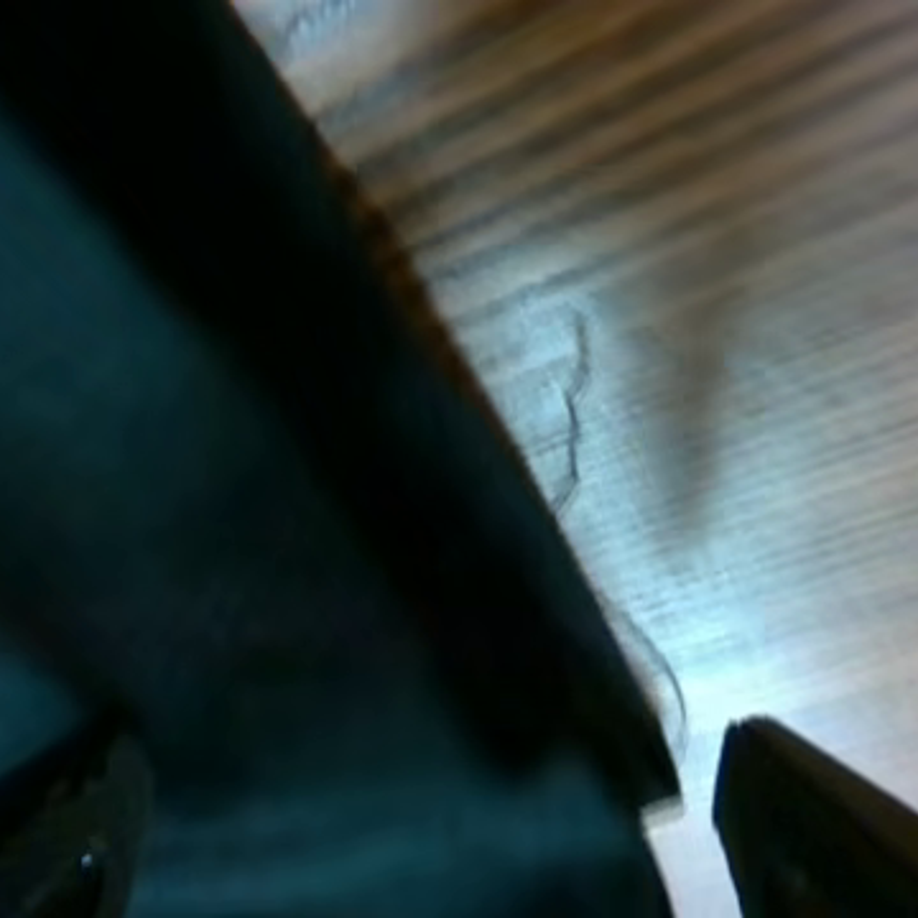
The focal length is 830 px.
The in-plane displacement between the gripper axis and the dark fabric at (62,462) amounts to 0.042 metres to the left and 0.031 metres up.
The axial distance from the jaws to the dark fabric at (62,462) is 0.013 metres.
